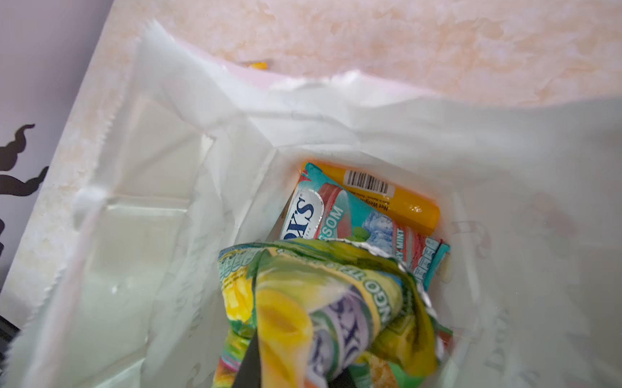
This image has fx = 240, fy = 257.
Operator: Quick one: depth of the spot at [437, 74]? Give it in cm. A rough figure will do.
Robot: 33 cm.
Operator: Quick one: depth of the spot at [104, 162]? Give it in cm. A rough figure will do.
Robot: 8 cm.
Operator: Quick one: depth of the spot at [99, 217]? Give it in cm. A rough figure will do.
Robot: 8 cm.
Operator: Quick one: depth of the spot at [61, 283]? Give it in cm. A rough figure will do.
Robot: 7 cm.
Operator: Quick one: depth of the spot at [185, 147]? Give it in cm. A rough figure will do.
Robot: 11 cm.
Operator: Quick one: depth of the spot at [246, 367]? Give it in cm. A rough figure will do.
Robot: 6 cm.
